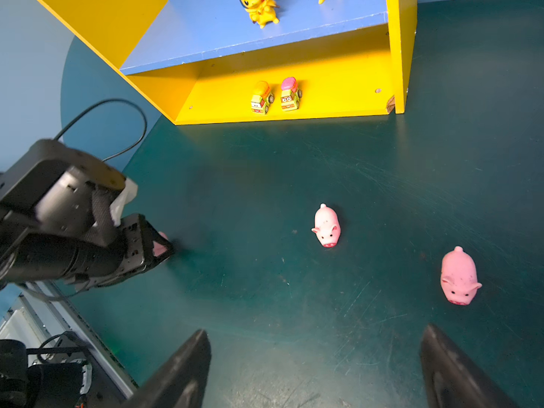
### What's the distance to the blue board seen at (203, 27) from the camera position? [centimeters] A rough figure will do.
43 cm

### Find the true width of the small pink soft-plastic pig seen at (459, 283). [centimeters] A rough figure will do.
3 cm

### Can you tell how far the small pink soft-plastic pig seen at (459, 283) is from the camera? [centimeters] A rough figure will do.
24 cm

